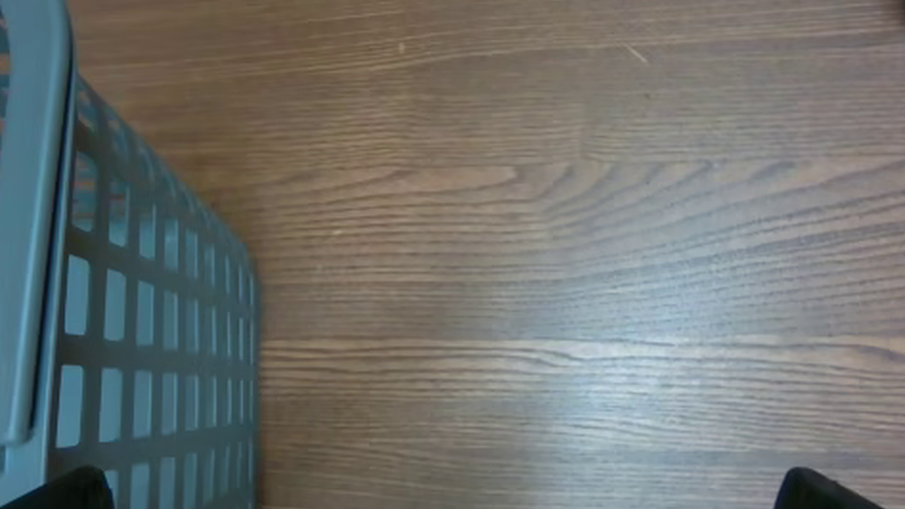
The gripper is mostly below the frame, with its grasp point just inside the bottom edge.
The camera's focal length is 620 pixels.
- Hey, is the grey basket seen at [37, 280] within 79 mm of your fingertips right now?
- No
